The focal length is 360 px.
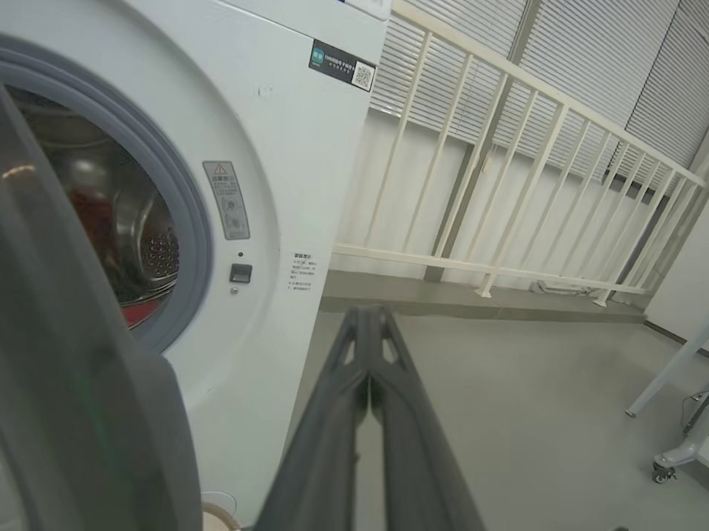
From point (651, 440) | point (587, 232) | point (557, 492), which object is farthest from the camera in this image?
point (587, 232)

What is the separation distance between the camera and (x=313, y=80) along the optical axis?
0.325m

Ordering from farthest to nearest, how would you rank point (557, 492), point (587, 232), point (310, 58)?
point (587, 232) > point (557, 492) > point (310, 58)

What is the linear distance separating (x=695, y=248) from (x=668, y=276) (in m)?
0.242

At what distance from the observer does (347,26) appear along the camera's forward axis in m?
0.316

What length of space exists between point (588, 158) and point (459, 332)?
46.20 inches

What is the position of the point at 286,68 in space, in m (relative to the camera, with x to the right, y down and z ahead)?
(-0.060, -0.175, 0.314)

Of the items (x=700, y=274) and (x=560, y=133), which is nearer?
(x=560, y=133)

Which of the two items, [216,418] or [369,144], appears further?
[369,144]

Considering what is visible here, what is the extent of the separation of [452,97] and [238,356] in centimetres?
130.8

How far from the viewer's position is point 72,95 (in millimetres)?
271

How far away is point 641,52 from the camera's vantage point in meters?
1.612

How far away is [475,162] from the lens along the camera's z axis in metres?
1.499

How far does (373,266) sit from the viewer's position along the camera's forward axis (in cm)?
171.2

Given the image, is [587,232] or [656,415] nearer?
[656,415]

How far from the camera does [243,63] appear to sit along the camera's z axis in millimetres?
301

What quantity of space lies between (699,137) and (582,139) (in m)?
1.112

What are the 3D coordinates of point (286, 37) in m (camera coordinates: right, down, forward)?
(-0.060, -0.200, 0.307)

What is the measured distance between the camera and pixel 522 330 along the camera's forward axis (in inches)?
65.22

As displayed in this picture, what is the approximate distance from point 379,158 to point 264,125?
110.8 centimetres

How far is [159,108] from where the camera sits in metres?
0.299

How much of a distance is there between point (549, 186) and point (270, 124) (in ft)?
5.848

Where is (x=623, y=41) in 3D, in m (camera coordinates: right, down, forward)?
(1.259, -1.051, 1.547)
